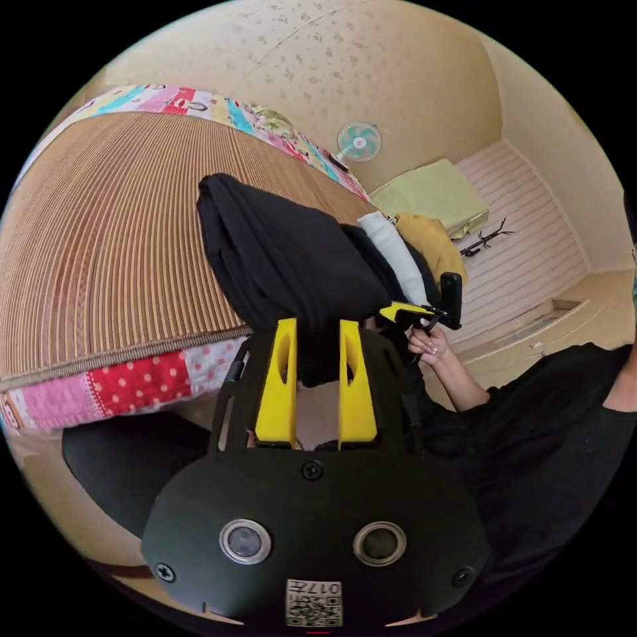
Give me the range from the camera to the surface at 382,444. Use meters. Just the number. 0.058
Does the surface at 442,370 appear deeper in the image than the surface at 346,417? yes
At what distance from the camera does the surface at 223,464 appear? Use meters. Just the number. 0.044
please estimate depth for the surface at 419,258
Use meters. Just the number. 0.458
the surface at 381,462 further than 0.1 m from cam no
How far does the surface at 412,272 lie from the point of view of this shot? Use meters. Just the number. 0.443
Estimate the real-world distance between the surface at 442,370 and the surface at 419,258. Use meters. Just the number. 0.300
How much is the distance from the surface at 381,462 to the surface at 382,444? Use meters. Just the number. 0.012
